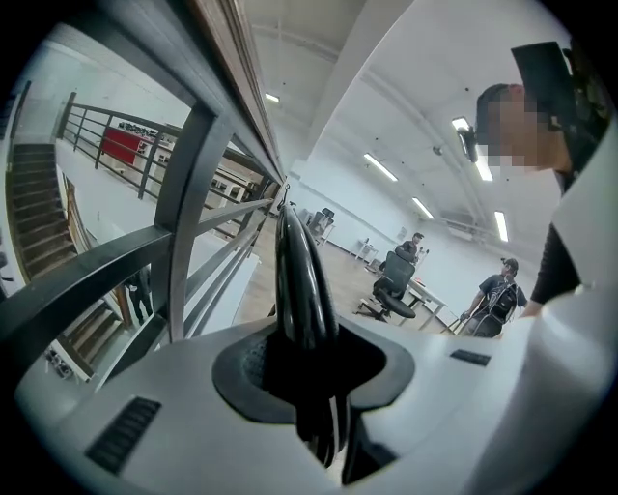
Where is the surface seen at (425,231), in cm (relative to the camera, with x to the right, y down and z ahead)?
(510.4, -50.0, 534.2)

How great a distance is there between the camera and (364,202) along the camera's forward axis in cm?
527.9

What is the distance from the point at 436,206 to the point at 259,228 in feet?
20.610

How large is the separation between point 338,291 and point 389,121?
12.195 feet

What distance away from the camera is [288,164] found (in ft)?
14.916

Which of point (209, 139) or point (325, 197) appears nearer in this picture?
point (209, 139)

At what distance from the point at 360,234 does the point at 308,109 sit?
4.700 metres

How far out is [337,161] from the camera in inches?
184.41

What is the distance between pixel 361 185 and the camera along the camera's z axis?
16.528ft

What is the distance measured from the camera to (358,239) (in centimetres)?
581.4

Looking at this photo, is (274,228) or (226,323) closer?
(226,323)

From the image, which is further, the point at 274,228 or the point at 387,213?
the point at 387,213

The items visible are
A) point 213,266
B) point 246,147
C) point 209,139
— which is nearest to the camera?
point 209,139

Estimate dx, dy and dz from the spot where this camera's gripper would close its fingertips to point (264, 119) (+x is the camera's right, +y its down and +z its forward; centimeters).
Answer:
(-8.3, -26.4, 8.9)

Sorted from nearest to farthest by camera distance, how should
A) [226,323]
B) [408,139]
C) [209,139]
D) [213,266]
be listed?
[209,139]
[213,266]
[226,323]
[408,139]

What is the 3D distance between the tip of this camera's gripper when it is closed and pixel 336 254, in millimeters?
4522

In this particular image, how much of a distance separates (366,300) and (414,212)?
5.499 m

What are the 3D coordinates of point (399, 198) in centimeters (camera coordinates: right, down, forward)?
(376.5, -183.7, 532.1)

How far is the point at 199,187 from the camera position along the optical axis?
0.160 m

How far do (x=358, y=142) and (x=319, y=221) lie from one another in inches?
109.27

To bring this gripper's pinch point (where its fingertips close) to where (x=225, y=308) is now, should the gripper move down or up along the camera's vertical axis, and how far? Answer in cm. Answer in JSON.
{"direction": "down", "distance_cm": 37.3}

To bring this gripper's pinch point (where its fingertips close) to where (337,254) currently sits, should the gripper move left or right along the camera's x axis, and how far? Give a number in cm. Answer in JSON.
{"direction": "right", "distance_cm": 92.3}

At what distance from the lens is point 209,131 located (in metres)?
0.120

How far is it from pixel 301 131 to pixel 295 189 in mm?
2012

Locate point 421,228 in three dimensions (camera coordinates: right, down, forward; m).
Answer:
(5.087, -0.646, 5.569)

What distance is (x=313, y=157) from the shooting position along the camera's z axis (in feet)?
15.045

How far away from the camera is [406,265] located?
1.878 metres
